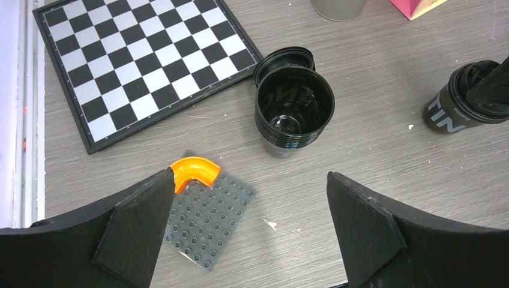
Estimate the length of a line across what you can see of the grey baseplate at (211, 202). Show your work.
Physical span ≈ 12.7 cm
Opposite edges: (180, 253), (229, 174)
Span in the image = sqrt((229 - 180)^2 + (253 - 174)^2) = 93 px
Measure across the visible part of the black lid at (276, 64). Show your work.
Physical span ≈ 9.0 cm
Opposite edges: (254, 71), (312, 55)
Span in the image = sqrt((312 - 254)^2 + (71 - 55)^2) = 60 px
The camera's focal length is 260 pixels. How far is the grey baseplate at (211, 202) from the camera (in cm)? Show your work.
Distance from the camera = focal length * physical span / span in the image = 260 * 12.7 / 93 = 35.5 cm
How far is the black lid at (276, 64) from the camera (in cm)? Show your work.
Distance from the camera = focal length * physical span / span in the image = 260 * 9.0 / 60 = 39.0 cm
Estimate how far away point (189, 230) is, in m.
0.365
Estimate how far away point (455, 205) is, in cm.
38.9
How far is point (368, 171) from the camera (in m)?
0.404
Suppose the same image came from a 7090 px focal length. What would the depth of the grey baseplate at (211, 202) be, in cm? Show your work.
Distance from the camera = focal length * physical span / span in the image = 7090 * 12.7 / 93 = 968.2 cm
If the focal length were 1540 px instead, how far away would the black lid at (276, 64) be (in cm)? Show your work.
Distance from the camera = focal length * physical span / span in the image = 1540 * 9.0 / 60 = 231.0 cm
